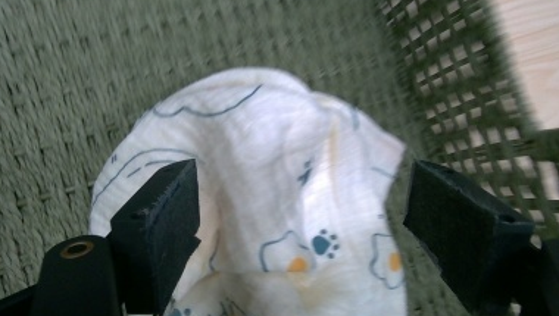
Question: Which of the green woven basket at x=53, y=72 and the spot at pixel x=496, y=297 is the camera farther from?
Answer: the green woven basket at x=53, y=72

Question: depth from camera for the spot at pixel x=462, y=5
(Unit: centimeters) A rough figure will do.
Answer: about 15 centimeters

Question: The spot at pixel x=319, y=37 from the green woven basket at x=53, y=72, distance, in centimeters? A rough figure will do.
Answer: about 15 centimeters

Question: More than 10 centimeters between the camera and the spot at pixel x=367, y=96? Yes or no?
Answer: yes

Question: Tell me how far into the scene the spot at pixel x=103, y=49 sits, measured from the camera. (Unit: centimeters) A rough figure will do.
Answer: about 17 centimeters

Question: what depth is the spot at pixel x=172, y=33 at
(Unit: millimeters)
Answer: about 176 millimeters

